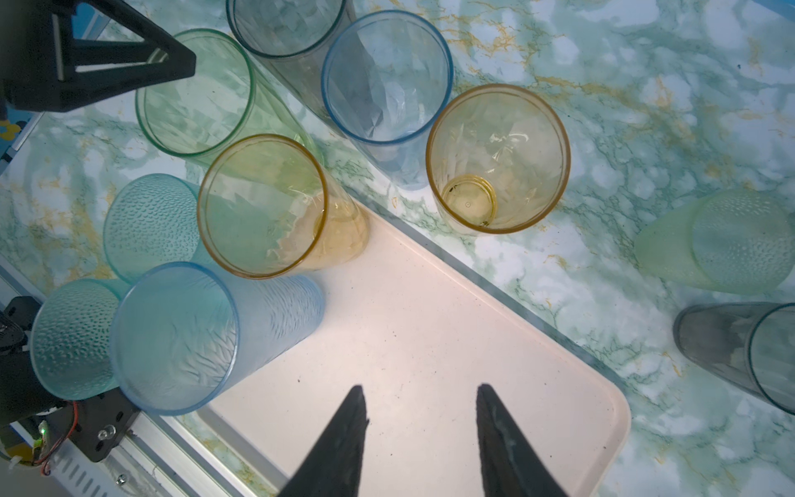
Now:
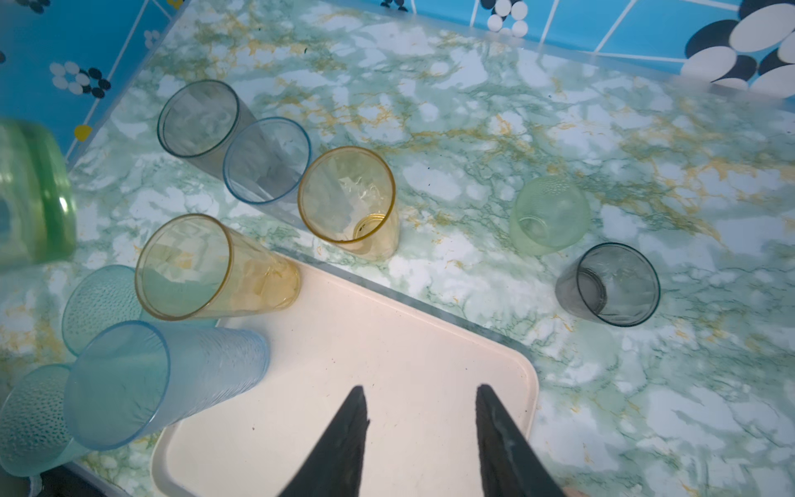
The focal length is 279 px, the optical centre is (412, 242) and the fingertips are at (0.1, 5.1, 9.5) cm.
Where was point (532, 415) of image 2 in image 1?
[614, 455]
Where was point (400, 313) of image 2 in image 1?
[480, 301]
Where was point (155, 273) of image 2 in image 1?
[220, 203]
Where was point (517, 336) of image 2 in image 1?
[613, 363]
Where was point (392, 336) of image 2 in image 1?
[465, 326]
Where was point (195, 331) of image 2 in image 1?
[262, 285]
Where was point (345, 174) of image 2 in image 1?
[487, 119]
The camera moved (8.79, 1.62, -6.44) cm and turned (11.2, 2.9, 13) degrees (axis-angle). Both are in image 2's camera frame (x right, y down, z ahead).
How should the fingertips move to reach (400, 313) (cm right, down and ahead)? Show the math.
Match in image 1: (480, 301)
Lens distortion: small
Corrected for the turn = (480, 301) rotated by (-11.2, -2.9, -13) degrees = (487, 343)
Disparity in x = 487 - 400 = 87 px
Pixels from centre = 487 - 412 = 75 px
Depth = (focal length * move right - pixels from centre * move ahead) / disparity = (279 * 8.79 - 75 * (-6.44)) / 87 = (2452.41 - (-483)) / 87 = 2935.41 / 87 = 33.7 cm
Right of the camera ~ -1.4 cm
Down from the camera ~ 7.9 cm
Offset = (right, down, depth) - fingertips = (-1.4, 7.9, 33.7) - (0.1, 5.1, 9.5) = (-1.5, 2.8, 24.2) cm
If I closed now, would that point be between the fingertips? no
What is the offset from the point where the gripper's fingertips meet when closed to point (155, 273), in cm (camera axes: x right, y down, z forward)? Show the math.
Match in image 1: (220, 203)
Lens distortion: small
Corrected for the turn = (220, 203) rotated by (-11.2, -2.9, -13) degrees = (199, 305)
Disparity in x = 199 - 155 = 44 px
Pixels from centre = 199 - 412 = -213 px
Depth = (focal length * move right - pixels from centre * move ahead) / disparity = (279 * 8.79 - (-213) * (-6.44)) / 44 = (2452.41 - 1371.72) / 44 = 1080.69 / 44 = 24.6 cm
Right of the camera ~ -22.8 cm
Down from the camera ~ 2.5 cm
Offset = (right, down, depth) - fingertips = (-22.8, 2.5, 24.6) - (0.1, 5.1, 9.5) = (-22.9, -2.6, 15.1) cm
If I closed now, would that point be between the fingertips? no
